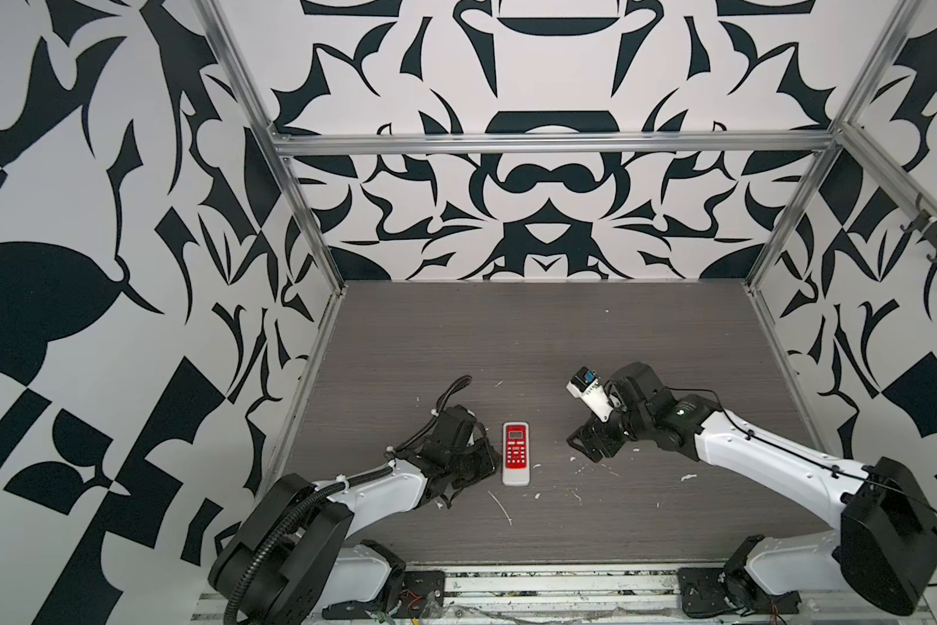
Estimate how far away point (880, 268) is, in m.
0.84
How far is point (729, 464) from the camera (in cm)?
56.3
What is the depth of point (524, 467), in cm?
88.9
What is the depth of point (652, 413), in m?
0.65
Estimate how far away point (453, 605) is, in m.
0.75
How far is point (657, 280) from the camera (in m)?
1.25
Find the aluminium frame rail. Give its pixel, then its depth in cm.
(530, 144), 96.8 cm
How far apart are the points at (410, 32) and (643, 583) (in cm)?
106.5
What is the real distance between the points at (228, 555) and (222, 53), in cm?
84.6
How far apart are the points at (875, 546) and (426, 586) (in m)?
0.65
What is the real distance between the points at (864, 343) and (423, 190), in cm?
100.0
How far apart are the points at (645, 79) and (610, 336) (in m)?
0.57
